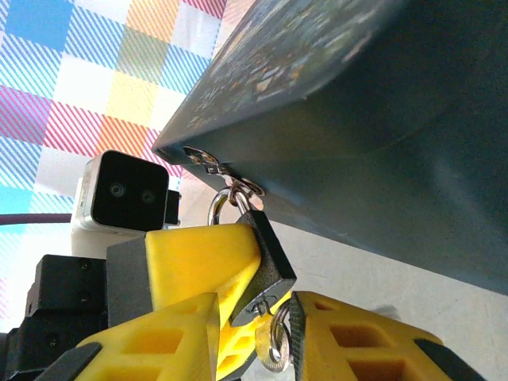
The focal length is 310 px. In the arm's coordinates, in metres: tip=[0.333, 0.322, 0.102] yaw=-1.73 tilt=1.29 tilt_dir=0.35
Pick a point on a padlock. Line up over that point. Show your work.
Padlock: at (267, 266)
Going straight down, the gripper lands at: (438, 326)
Offset right in the picture ≈ 0.003 m
Offset up in the picture ≈ 0.014 m
Picture right, in the arm's axes = (cos(yaw), sin(yaw)) = (cos(-1.73), sin(-1.73)) = (-0.159, -0.987)
Picture up, in the arm's axes = (-sin(yaw), cos(yaw)) = (0.987, -0.159)
Move = offset right × picture right + offset up × picture up = 0.003 × (-0.159, -0.987) + 0.014 × (0.987, -0.159) = (0.013, -0.005) m
New position = tip + move = (0.333, 0.322) + (0.013, -0.005) = (0.346, 0.317) m
Length of the move = √(0.013² + (-0.005)²) = 0.014 m
Lined up already (within 0.02 m)? 0.014 < 0.02, so yes
